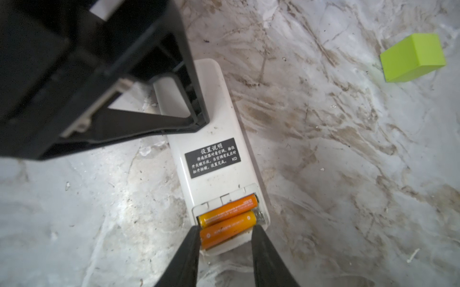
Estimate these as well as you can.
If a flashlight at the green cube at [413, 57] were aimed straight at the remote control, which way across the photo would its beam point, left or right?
Left
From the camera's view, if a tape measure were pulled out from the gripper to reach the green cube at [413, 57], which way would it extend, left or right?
Right
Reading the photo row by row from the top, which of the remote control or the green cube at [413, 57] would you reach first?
The green cube
